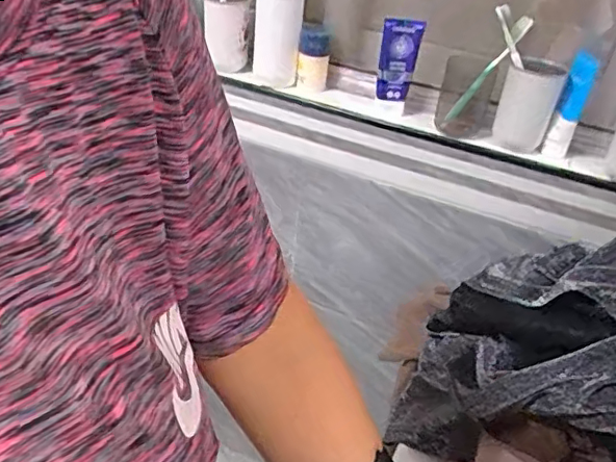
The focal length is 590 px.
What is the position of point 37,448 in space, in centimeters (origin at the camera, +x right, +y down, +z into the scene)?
(-9.9, 8.0, 21.5)

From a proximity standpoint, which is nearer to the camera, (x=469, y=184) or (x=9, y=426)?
(x=9, y=426)

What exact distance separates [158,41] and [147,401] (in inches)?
6.32

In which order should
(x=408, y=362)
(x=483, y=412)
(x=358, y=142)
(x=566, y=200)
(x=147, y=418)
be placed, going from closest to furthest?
(x=147, y=418), (x=483, y=412), (x=408, y=362), (x=566, y=200), (x=358, y=142)

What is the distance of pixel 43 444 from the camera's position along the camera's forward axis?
8.53 inches

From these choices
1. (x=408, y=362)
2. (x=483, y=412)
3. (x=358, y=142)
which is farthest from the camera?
(x=358, y=142)

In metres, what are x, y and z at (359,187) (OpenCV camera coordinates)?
(0.088, -0.074, 1.003)

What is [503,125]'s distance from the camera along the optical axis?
87.9cm

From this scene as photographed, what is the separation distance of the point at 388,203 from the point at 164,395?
743mm

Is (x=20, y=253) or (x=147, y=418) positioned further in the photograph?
(x=147, y=418)

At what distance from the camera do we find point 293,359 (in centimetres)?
37.2

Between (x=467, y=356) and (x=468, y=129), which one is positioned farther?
(x=468, y=129)

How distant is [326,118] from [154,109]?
0.764 metres

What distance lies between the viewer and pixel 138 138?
258 millimetres

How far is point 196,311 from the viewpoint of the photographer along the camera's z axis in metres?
0.342

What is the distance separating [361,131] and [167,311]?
0.721 m

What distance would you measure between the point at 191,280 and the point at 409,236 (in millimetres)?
696

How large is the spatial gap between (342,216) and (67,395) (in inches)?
33.20

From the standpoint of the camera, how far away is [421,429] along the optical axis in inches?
24.77

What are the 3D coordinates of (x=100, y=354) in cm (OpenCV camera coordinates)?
(-8.5, 5.1, 24.1)

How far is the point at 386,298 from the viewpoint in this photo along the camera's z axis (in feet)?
3.446

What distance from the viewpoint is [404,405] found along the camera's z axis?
664mm

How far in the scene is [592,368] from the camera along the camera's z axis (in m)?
0.535
